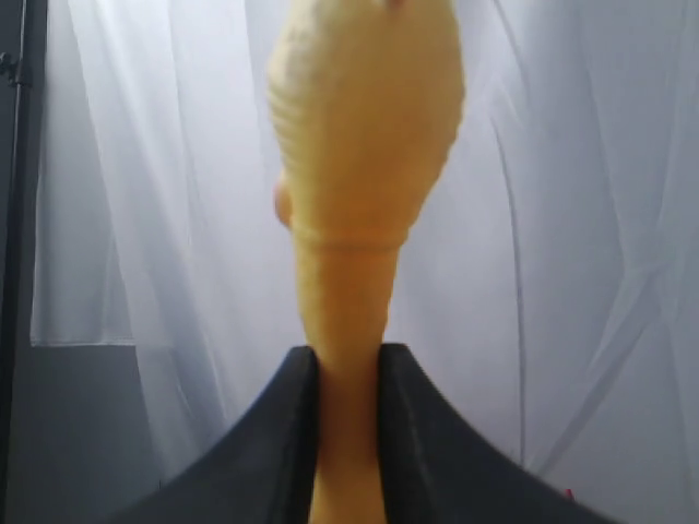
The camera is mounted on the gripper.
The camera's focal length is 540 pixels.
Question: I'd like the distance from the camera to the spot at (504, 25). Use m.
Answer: 0.530 m

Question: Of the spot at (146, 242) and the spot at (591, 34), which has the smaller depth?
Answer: The spot at (591, 34)

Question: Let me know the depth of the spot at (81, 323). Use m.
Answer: 0.800 m

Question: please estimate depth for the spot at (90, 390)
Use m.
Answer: 0.841 m

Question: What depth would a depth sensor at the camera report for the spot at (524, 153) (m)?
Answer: 0.518 m

